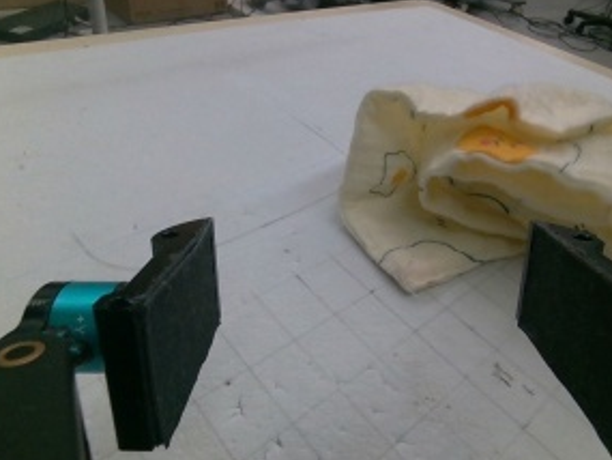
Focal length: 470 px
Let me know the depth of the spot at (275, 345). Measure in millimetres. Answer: 165
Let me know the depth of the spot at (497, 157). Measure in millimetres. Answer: 177
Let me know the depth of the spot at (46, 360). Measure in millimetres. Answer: 63
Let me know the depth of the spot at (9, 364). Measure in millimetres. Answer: 62
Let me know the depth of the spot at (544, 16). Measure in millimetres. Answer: 3276
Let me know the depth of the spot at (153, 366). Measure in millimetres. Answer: 70
